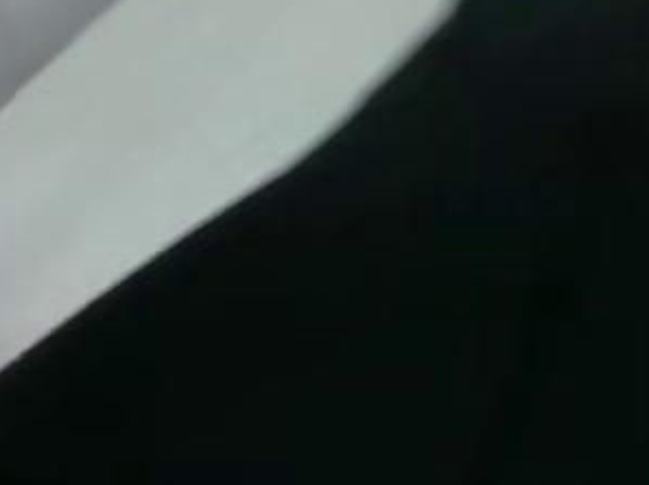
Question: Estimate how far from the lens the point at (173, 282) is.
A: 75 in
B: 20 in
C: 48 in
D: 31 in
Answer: B

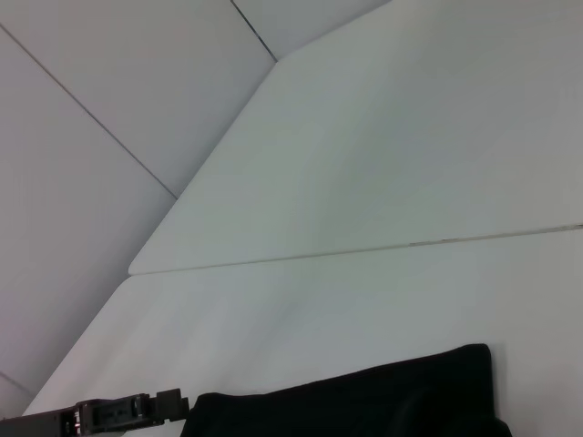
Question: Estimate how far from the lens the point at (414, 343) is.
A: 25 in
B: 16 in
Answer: B

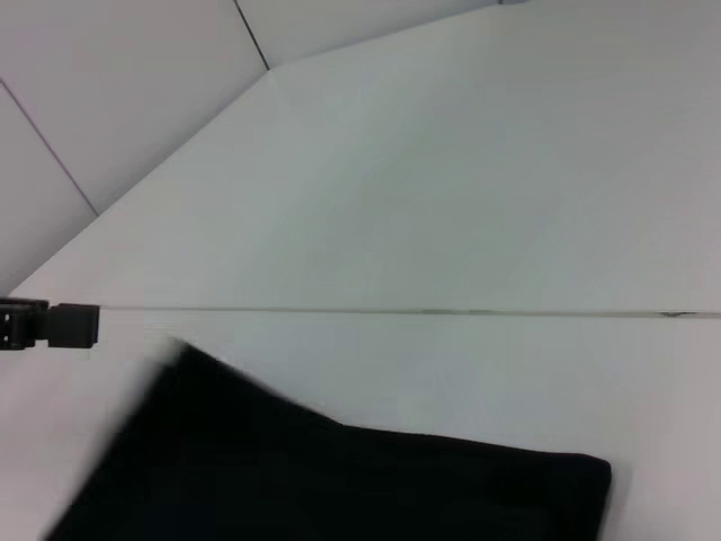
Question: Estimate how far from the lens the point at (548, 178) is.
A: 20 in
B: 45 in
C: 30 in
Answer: A

